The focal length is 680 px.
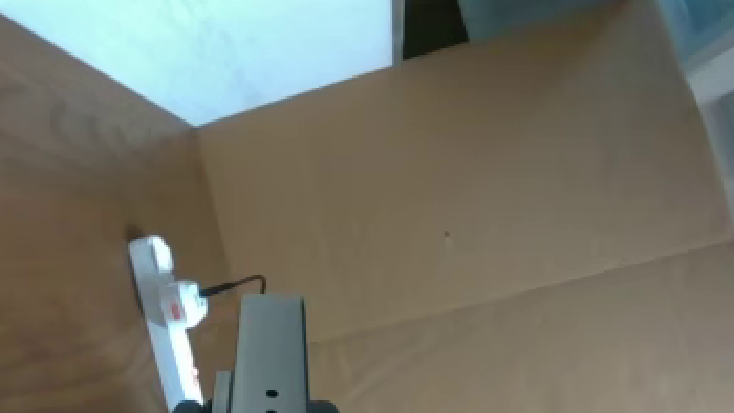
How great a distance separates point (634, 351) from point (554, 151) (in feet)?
1.061

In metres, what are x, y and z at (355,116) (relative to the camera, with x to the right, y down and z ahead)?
(-0.024, -0.152, 1.157)

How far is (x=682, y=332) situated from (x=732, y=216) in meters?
0.186

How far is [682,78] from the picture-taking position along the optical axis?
43.78 inches

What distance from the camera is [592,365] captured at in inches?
43.58

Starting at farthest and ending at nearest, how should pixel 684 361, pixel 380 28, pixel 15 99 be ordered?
pixel 684 361 > pixel 380 28 > pixel 15 99

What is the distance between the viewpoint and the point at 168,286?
0.714 metres

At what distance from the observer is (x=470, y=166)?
3.731 feet

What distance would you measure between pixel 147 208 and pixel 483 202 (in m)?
0.547

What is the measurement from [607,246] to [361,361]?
16.57 inches

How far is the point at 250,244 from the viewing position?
45.58 inches

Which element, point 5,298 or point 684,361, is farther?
point 684,361

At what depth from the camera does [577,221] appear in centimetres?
112.0

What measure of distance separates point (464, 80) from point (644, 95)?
0.268m

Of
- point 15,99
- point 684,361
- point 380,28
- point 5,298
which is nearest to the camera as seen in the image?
point 5,298

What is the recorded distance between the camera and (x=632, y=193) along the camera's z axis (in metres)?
1.114

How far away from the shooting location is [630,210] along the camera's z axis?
1.114 m

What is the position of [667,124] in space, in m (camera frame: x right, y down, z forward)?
(0.447, -0.125, 1.112)

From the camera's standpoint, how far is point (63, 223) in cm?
58.7

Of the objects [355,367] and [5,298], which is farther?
[355,367]

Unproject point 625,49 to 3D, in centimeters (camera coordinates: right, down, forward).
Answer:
(39.2, -24.4, 112.2)

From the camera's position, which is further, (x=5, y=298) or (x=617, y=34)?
(x=617, y=34)

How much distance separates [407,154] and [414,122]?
0.053 meters
